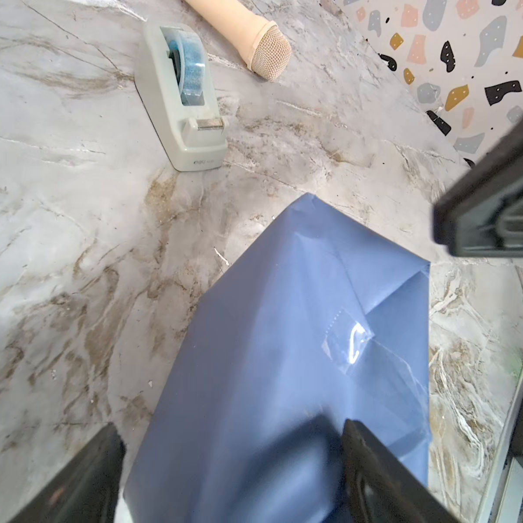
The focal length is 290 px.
fingertips to the tape strip seen at (x=348, y=338) along approach axis - 2.3 centimetres.
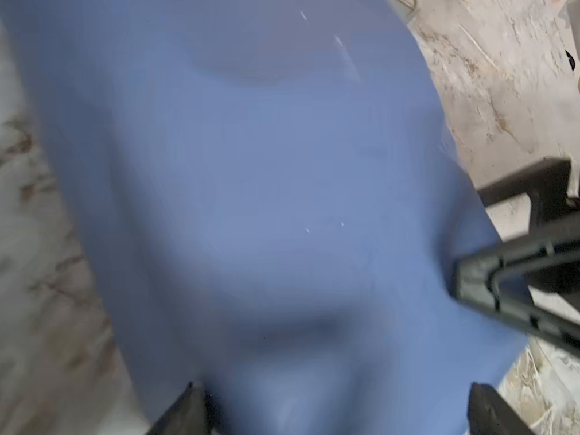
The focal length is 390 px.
fingertips to the paper seen at (x=228, y=163) along approach axis - 3.8 centimetres.
